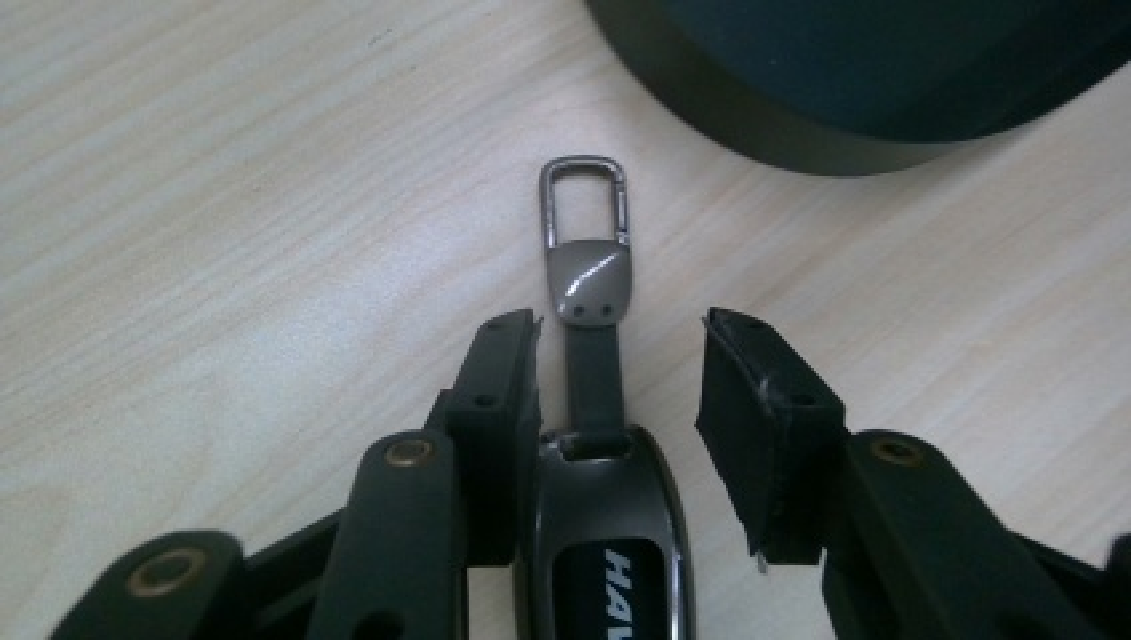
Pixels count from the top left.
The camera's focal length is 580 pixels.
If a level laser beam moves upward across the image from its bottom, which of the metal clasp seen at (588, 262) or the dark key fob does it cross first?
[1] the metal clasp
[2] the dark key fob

[2]

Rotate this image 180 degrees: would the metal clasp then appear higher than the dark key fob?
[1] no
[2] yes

[1]

